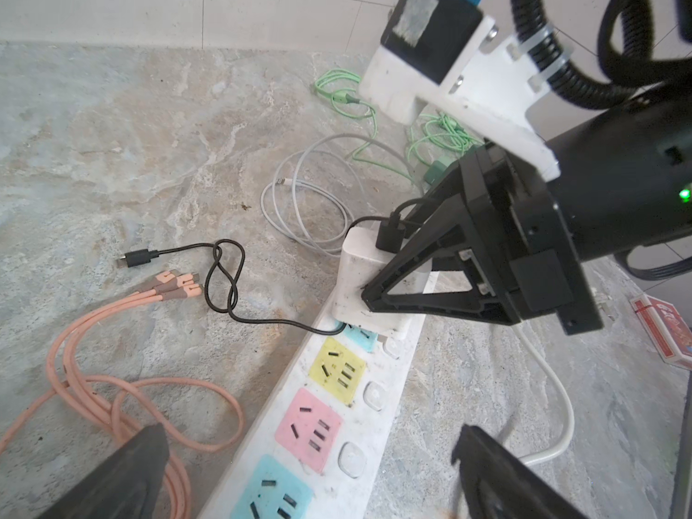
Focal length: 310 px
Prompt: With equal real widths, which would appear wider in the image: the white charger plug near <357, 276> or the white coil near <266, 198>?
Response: The white charger plug.

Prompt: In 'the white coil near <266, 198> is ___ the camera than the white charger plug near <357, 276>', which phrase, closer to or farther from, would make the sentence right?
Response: Farther from.

